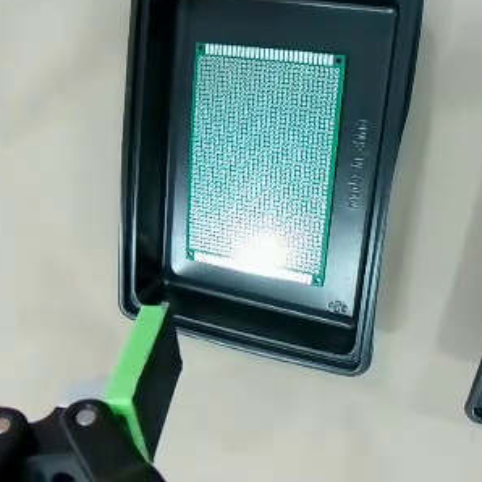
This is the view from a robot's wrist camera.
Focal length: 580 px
the thin green board at [266, 104] end-to-end length (m): 0.12
camera depth of the thin green board at [266, 104] (m): 0.29
